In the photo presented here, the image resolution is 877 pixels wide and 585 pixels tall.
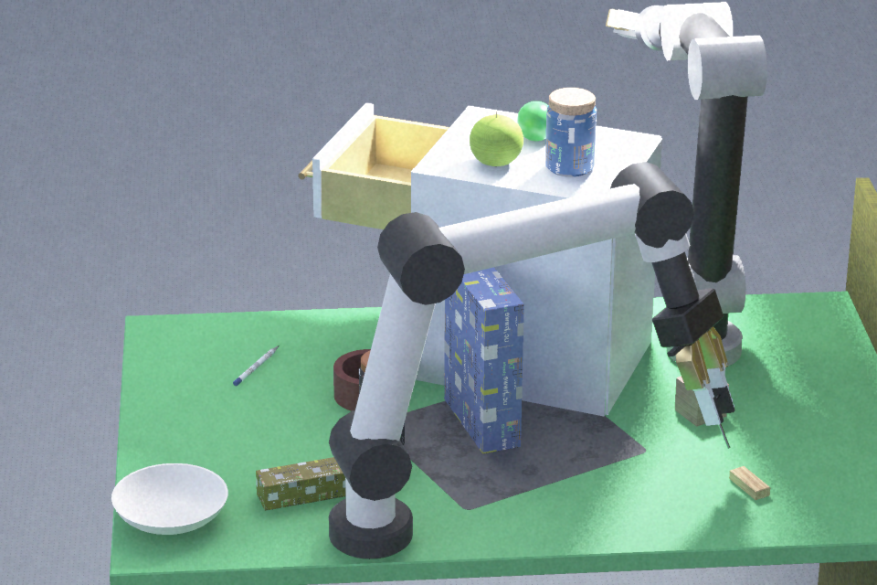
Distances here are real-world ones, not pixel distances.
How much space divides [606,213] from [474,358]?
32.3 cm

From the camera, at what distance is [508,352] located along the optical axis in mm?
3416

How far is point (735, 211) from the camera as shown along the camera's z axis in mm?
3590

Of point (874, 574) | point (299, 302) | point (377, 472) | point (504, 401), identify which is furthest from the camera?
point (299, 302)

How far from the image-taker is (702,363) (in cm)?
336.1

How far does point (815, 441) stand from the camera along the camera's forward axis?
11.534 feet

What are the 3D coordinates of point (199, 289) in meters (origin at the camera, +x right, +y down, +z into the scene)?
(-0.508, -0.007, 5.315)

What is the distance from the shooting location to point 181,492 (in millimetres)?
3379

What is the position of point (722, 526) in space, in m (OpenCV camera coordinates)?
(0.377, 0.312, 3.326)

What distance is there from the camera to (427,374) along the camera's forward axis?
3645 millimetres

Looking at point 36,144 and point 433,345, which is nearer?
point 433,345

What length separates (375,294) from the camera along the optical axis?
17.380ft

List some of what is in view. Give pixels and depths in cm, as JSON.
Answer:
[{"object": "jar", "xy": [570, 132], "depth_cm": 344.7}, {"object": "block", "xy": [749, 483], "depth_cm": 339.3}]

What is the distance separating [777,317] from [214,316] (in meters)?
0.863

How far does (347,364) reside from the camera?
362.0cm

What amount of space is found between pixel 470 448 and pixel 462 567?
0.894 ft

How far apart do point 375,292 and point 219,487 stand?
1.979m

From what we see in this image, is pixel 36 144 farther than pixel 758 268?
Yes
